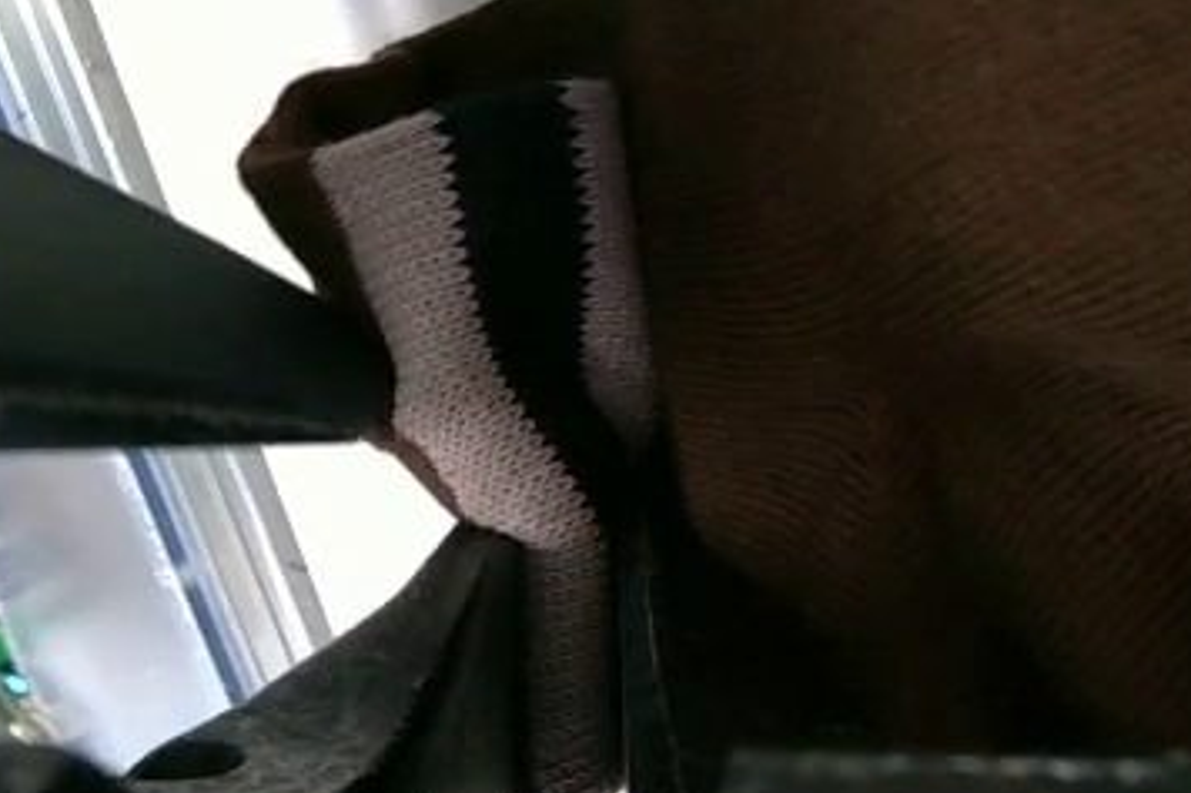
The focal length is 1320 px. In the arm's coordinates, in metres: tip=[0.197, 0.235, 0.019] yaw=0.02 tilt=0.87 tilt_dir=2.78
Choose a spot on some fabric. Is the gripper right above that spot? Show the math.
Fabric: at (1152, 142)
Going straight down, the gripper lands at: (578, 518)
Gap right in the image ≈ 0.055 m
Gap up in the image ≈ 0.064 m
Image right, in the arm's axes = (cos(yaw), sin(yaw)) = (cos(0.02), sin(0.02)) = (1.000, 0.020)
Image up, in the arm's axes = (-sin(yaw), cos(yaw)) = (-0.020, 1.000)
Move = gap right × image right + gap up × image up = 0.055 × (1.000, 0.020) + 0.064 × (-0.020, 1.000) = (0.054, 0.065) m
Goal = tip + move = (0.197, 0.235) + (0.054, 0.065) = (0.251, 0.300) m
Length of the move = √(0.054² + 0.065²) = 0.085 m
Lined up (within 0.02 m)? 0.085 ≥ 0.02, so no
